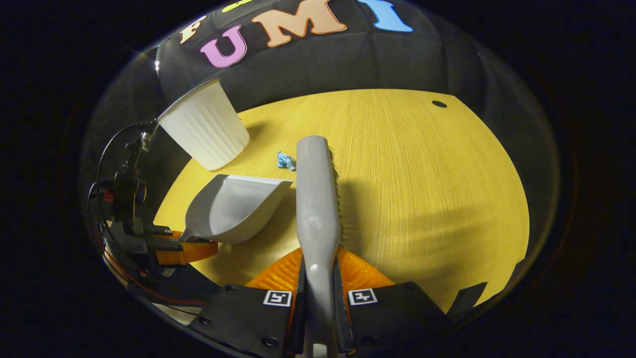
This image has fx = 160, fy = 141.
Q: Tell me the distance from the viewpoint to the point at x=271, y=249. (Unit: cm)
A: Around 21 centimeters.
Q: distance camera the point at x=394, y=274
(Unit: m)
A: Around 0.15 meters.
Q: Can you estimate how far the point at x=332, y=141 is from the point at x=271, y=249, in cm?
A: Around 24 centimeters.
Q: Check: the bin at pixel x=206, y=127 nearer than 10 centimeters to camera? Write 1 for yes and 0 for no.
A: 0
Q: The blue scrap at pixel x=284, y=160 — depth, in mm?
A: Around 278 millimeters.
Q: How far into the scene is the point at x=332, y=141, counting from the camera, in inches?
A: Around 12 inches.
